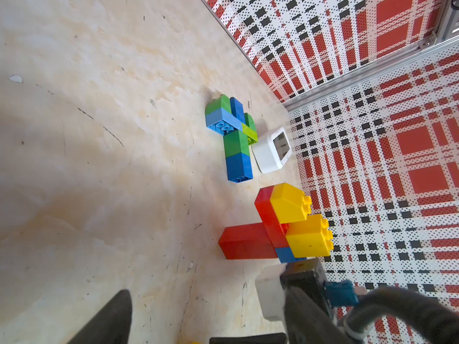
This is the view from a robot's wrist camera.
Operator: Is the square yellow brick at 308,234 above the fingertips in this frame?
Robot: yes
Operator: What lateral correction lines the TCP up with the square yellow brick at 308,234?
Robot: right: 109 mm
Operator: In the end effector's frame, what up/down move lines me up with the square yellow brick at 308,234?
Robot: down: 65 mm
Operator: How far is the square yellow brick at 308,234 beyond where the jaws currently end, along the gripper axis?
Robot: 119 mm
